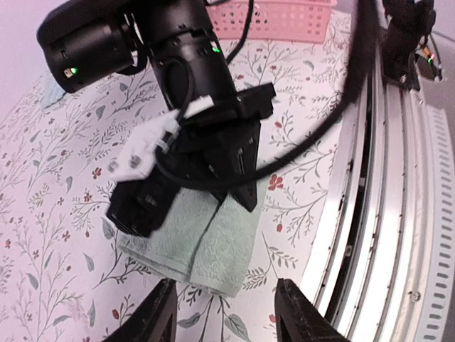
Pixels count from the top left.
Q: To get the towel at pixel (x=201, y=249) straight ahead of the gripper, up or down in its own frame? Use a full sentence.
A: In the tool frame, pointing straight at the towel at pixel (x=201, y=249) requires the gripper to move down.
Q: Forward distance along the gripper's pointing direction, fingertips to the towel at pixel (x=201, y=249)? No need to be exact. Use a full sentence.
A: The approach-axis offset between the TCP and the towel at pixel (x=201, y=249) is 0.08 meters.
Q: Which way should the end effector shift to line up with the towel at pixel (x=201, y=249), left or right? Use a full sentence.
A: To reach the towel at pixel (x=201, y=249), the hand has to go left.
